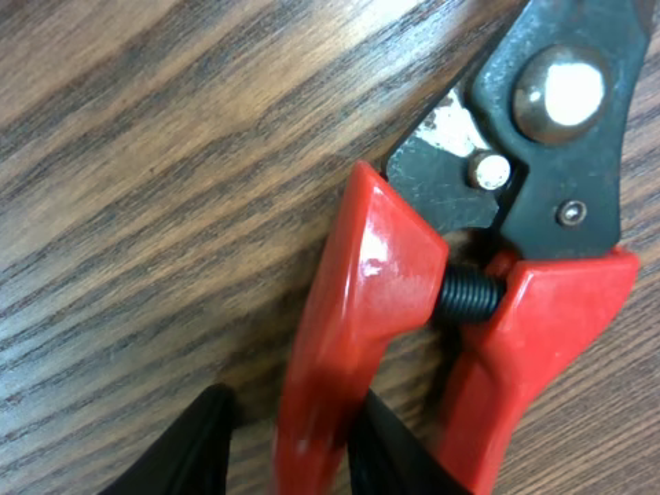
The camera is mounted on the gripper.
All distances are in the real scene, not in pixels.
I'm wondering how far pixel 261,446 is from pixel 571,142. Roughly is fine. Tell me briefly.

Roughly 87 millimeters.

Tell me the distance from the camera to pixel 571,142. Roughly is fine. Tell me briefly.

73 millimeters.

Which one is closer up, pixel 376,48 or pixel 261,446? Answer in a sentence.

Pixel 376,48 is in front.

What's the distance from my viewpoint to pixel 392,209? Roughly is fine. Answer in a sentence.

I'd estimate 71 millimeters.

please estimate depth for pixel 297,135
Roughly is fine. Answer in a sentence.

It's 78 millimeters away.

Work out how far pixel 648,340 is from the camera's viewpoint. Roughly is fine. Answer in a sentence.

It's 104 millimeters away.

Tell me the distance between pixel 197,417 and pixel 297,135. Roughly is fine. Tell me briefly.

approx 52 millimeters

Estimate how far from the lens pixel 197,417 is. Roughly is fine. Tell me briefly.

Close to 75 millimeters.

